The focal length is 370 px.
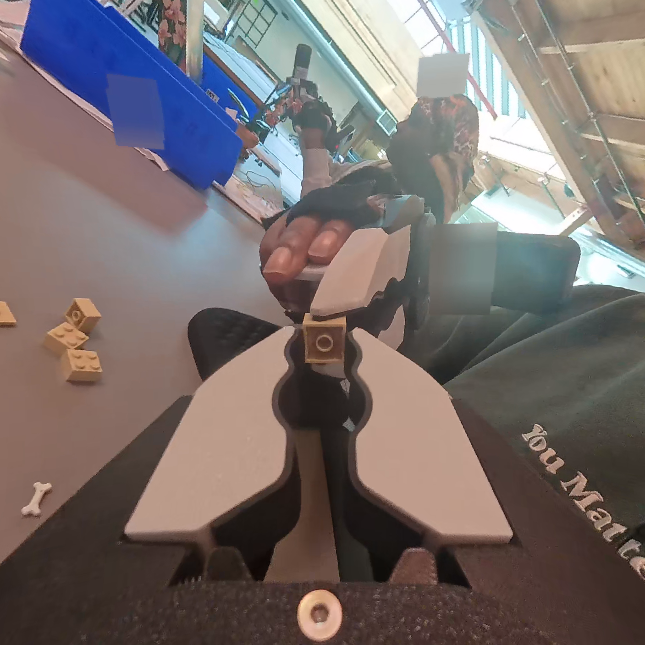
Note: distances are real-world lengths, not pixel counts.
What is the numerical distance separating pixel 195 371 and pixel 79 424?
10.3 cm

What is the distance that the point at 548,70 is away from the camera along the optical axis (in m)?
4.513

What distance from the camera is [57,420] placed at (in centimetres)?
19.1

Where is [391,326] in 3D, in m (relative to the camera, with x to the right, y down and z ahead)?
(0.036, 0.003, 0.192)

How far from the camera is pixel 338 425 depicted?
0.372 m

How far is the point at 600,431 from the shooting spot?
9.55 inches

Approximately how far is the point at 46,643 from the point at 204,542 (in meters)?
0.022

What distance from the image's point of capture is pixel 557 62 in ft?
14.626

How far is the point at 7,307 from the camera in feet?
0.711

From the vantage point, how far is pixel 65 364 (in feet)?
0.698

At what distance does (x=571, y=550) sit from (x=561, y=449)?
23.3 cm

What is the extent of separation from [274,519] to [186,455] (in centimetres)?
2.3

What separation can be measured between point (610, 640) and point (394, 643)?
3.1 centimetres

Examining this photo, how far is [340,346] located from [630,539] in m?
0.211

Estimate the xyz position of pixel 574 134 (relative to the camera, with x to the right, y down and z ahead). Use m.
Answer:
(3.130, -2.296, 4.837)

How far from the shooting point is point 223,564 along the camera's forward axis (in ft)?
0.176

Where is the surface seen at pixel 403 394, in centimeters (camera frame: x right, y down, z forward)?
(2.1, 1.9, 9.4)

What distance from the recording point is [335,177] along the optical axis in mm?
1038
